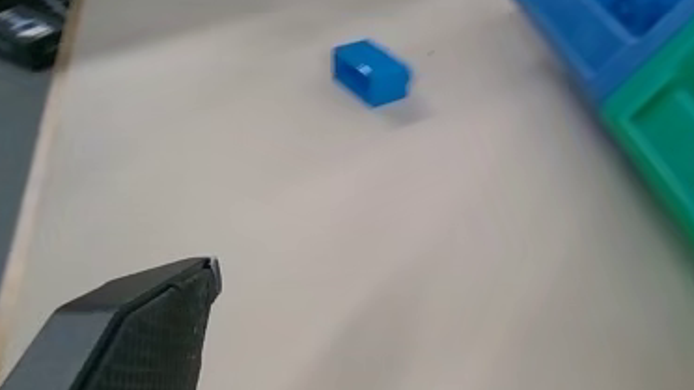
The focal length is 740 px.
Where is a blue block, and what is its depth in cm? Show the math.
Position in the image: (368, 71)
Edges: (336, 47), (403, 97)
Apparent size = √((403 − 336)² + (97 − 47)²) = 84 px
Real size ≈ 3.6 cm
Distance from the camera = focal length × real size ÷ apparent size = 740 × 3.6 ÷ 84 = 31.7 cm
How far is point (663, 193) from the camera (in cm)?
23.5
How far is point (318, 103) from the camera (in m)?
0.315
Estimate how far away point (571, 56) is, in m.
0.290
